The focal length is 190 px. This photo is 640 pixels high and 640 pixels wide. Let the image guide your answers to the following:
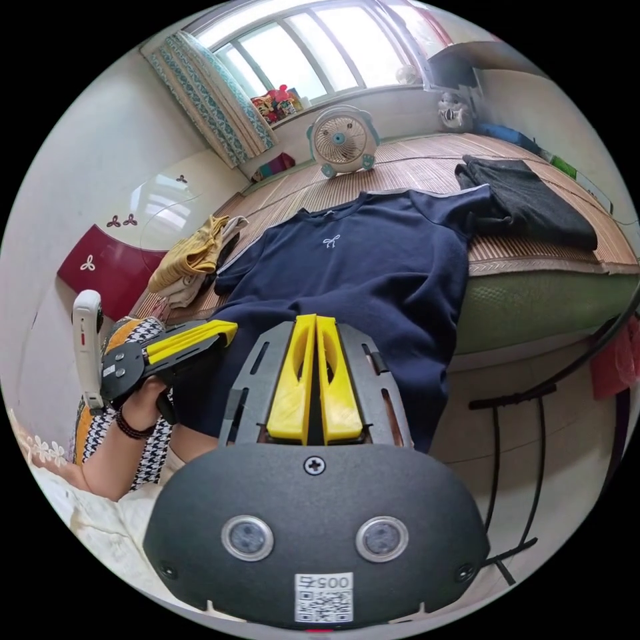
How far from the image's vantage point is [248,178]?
158.0 centimetres

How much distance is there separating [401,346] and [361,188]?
1.991ft

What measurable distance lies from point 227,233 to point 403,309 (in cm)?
69.4

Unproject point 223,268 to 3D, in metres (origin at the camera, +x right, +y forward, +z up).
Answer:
(-0.325, 0.552, 0.182)

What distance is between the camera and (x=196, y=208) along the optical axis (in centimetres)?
105.6

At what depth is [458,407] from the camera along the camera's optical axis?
527mm

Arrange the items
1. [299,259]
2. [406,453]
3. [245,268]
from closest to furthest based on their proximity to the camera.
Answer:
[406,453], [299,259], [245,268]

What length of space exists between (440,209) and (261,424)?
1.523ft

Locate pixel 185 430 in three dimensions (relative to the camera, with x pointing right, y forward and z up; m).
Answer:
(-0.210, 0.212, -0.164)

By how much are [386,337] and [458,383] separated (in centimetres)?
62.2

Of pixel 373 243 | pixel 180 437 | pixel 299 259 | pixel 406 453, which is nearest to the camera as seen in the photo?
pixel 406 453

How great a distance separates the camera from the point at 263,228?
64.2 cm

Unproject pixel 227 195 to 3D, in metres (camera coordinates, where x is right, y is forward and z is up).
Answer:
(-0.855, 1.320, 1.148)

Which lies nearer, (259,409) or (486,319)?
(259,409)

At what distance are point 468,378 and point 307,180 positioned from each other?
4.072ft

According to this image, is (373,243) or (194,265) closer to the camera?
(373,243)

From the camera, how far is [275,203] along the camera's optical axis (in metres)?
0.811

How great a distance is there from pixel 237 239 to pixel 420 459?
2.884ft

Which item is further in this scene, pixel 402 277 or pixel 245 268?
pixel 245 268

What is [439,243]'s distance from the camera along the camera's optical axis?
259mm

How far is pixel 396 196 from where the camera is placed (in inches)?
15.87

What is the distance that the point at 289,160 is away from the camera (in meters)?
1.422

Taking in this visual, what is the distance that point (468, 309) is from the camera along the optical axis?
246mm
